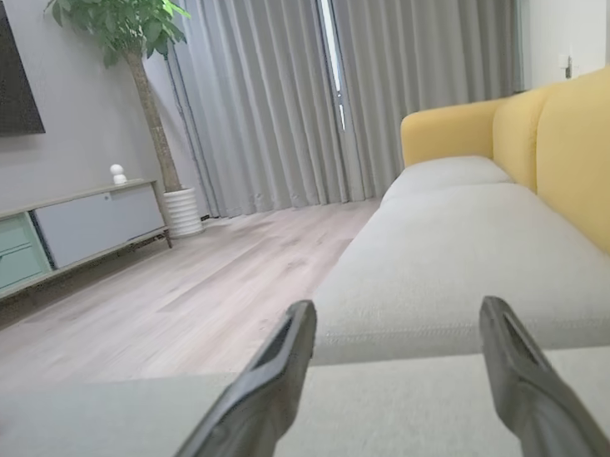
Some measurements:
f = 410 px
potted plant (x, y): <126, 13>
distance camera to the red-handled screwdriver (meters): not in frame
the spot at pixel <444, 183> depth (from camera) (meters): 1.67
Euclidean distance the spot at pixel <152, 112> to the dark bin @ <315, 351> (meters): dark bin not visible
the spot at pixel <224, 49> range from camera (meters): 3.85
